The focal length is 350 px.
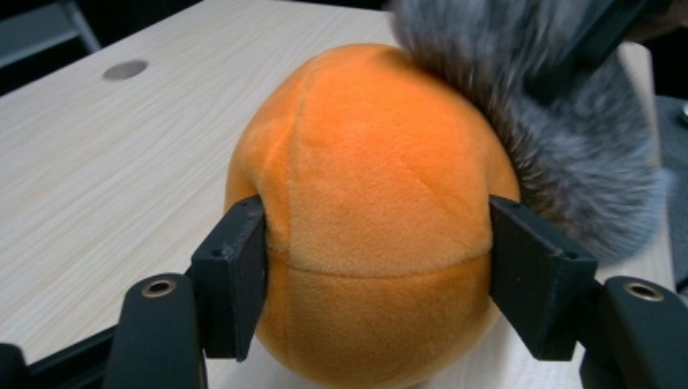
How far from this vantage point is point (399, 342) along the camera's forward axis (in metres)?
0.083

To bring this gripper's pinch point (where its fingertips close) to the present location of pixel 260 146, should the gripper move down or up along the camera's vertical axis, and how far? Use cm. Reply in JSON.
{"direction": "up", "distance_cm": 1.9}

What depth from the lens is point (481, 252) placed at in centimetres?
8.5

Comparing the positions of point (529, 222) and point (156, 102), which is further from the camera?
point (156, 102)

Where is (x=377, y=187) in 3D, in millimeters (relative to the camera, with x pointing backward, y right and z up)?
(-80, 8, 2)

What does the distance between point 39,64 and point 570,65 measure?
7.639ft

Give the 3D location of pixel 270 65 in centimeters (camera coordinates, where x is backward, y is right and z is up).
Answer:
(-38.8, -8.2, 14.3)

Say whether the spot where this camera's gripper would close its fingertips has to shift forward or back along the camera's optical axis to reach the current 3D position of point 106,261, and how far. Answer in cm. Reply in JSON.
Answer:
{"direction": "forward", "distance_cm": 10.8}

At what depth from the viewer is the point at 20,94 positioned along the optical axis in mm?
385

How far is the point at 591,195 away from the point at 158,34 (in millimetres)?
539

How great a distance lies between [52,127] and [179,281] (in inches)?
14.77

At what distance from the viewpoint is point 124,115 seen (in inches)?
13.33

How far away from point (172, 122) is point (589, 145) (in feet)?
1.061

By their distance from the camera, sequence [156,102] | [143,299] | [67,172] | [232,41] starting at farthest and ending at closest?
1. [232,41]
2. [156,102]
3. [67,172]
4. [143,299]

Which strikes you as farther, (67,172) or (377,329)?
(67,172)

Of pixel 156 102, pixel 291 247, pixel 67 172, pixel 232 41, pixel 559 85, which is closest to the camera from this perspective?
pixel 291 247

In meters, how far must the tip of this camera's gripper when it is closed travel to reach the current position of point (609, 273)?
0.160

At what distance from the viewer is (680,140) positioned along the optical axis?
1236mm

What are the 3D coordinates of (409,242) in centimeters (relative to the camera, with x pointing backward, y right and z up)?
(-8.0, 1.5, -1.1)

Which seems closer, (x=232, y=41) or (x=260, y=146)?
(x=260, y=146)

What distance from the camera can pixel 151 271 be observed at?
8.40 inches

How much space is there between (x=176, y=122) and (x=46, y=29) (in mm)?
1877

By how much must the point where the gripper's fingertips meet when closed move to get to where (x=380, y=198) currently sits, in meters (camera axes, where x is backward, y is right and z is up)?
(0.033, -0.001, 0.007)

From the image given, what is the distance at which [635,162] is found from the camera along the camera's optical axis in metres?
0.107

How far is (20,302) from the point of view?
20.6cm

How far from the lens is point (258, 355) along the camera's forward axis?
6.87 inches

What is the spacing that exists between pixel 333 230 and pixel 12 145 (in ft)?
1.267
